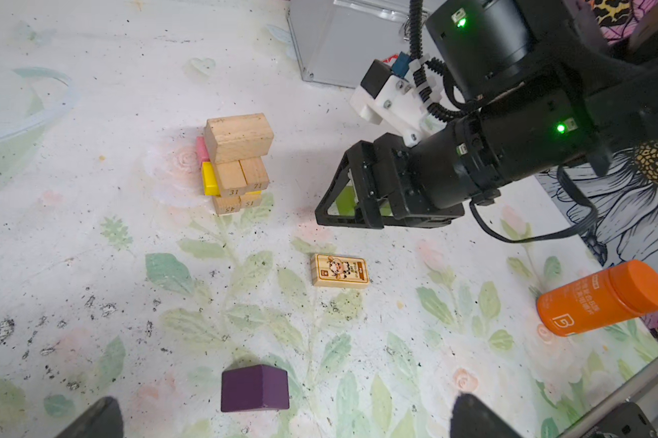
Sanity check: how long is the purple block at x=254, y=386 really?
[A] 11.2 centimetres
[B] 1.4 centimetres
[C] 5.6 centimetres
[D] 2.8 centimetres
C
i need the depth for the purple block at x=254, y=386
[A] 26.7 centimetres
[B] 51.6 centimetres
A
